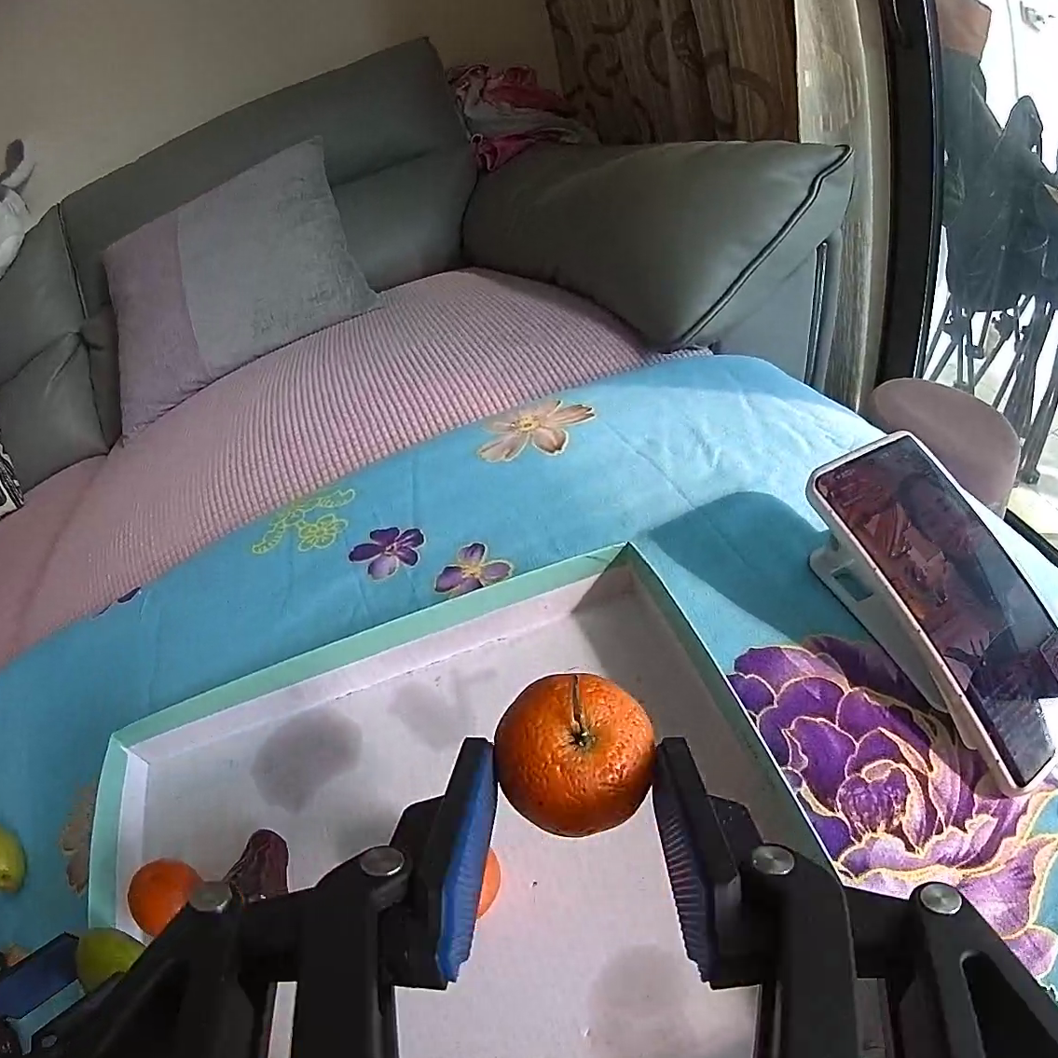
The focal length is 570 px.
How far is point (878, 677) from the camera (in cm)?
21.3
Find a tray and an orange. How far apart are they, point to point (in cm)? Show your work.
Tray: at (579, 1045), depth ~ 14.7 cm
Orange: at (573, 747), depth ~ 11.0 cm
Gap across the image ~ 11.5 cm
Depth gap = 14.7 - 11.0 = 3.7 cm
Distance = sqrt(gap across the image**2 + depth gap**2) = sqrt(11.5**2 + 3.7**2) = 12.1 cm
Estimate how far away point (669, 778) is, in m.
0.102
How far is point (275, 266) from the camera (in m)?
0.579
